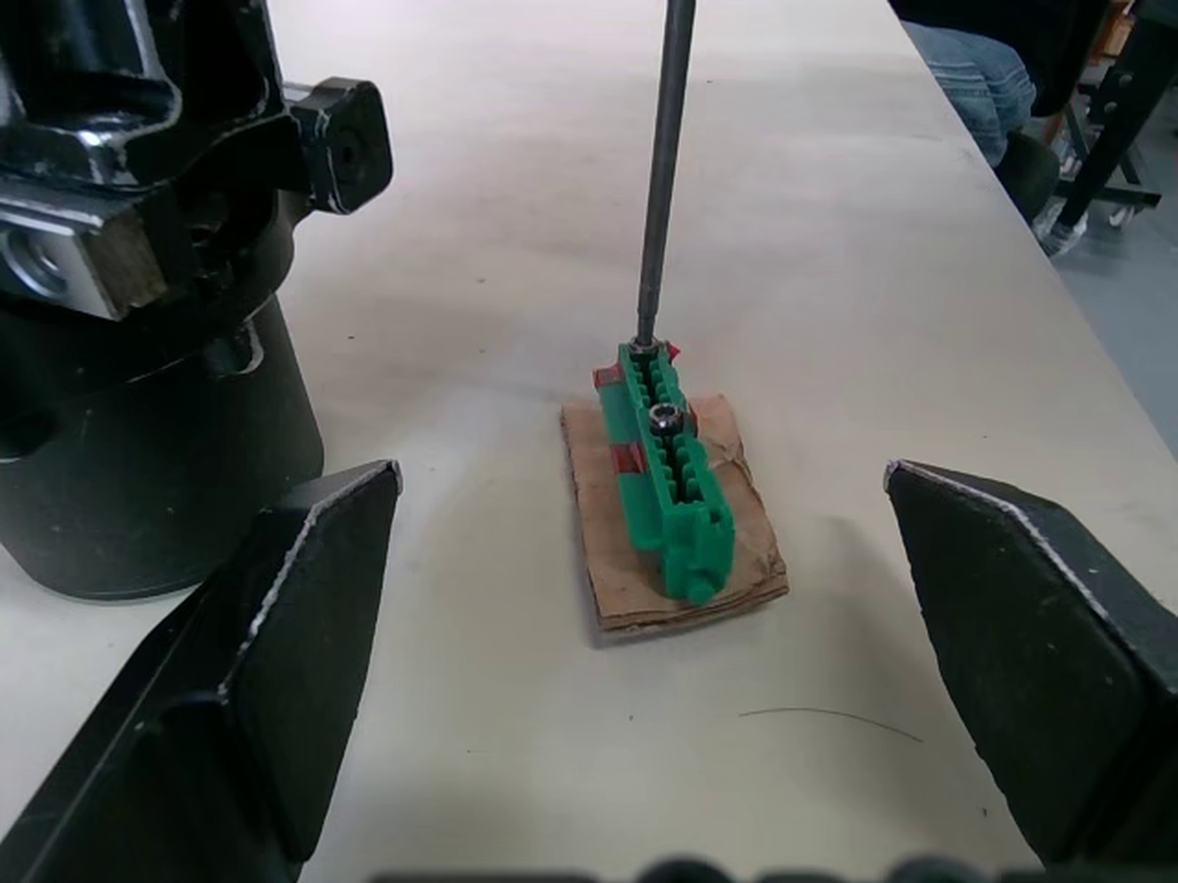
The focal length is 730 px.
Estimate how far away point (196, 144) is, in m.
0.064
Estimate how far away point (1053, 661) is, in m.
0.066
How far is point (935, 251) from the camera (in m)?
0.183
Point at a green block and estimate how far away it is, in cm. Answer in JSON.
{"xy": [672, 497], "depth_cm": 9.8}
